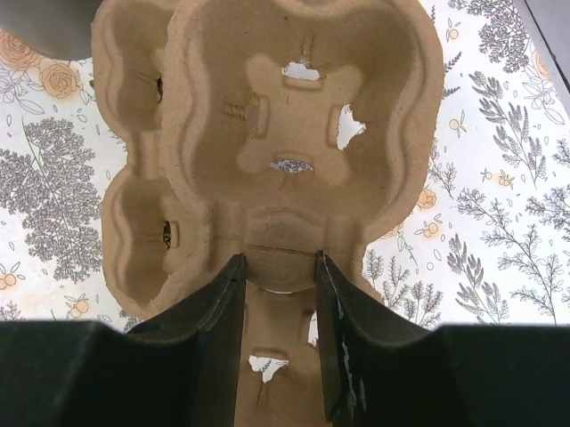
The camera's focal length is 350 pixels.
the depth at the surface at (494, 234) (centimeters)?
29.5 cm

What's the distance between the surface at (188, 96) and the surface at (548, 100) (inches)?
12.1 in

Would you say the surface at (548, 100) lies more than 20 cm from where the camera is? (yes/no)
Yes

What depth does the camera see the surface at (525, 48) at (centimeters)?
28.7 cm

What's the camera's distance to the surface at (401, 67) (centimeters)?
13.4 cm

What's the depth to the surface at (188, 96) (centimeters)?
13.2 cm

